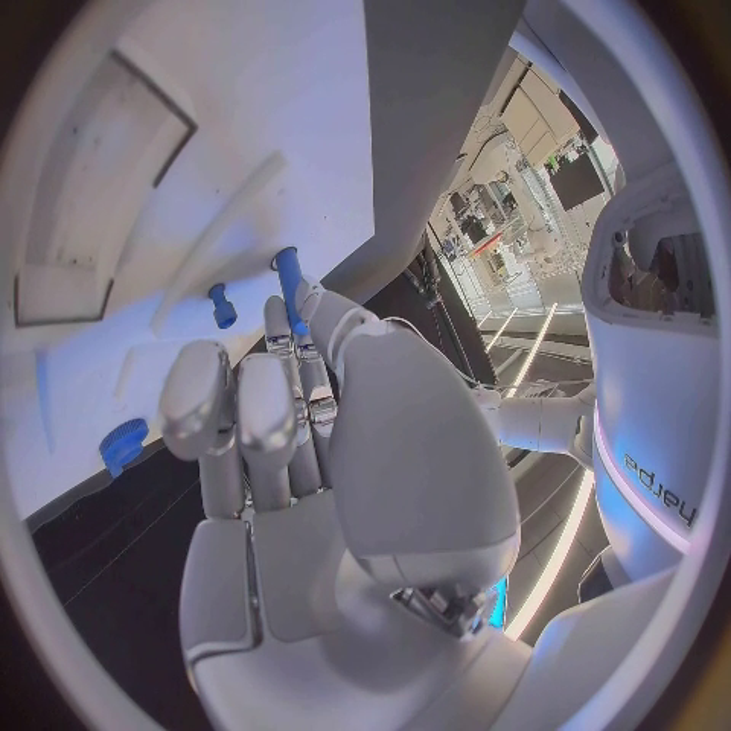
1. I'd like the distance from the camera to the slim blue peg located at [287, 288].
12.5 centimeters
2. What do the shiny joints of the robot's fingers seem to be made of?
They seem to be made of metal.
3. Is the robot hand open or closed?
Partly open
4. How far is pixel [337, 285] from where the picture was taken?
30.4 centimeters
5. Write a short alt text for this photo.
A fisheye view of a grey robot hand reaching towards blue parts on a pale surface.
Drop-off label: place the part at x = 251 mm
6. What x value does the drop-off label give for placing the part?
The label gives an x value of 251 mm.
